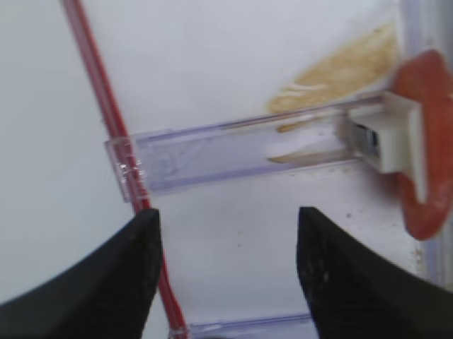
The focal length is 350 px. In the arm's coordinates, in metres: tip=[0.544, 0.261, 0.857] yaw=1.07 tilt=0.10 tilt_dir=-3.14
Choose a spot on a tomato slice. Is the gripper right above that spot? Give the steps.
Tomato slice: pixel (423, 81)
Spot straight below the gripper: (234, 160)
Error right in the picture ≈ 0.080 m
Error up in the picture ≈ 0.048 m
Picture right, in the arm's axes = (cos(yaw), sin(yaw)) = (cos(1.07), sin(1.07)) = (0.480, 0.877)
Picture up, in the arm's axes = (-sin(yaw), cos(yaw)) = (-0.877, 0.480)
Move = error right × picture right + error up × picture up = 0.080 × (0.480, 0.877) + 0.048 × (-0.877, 0.480) = (-0.004, 0.093) m
Goal = tip + move = (0.544, 0.261) + (-0.004, 0.093) = (0.540, 0.354) m
Length of the move = √((-0.004)² + 0.093²) = 0.093 m
Lined up (within 0.02 m)? 0.093 ≥ 0.02, so no
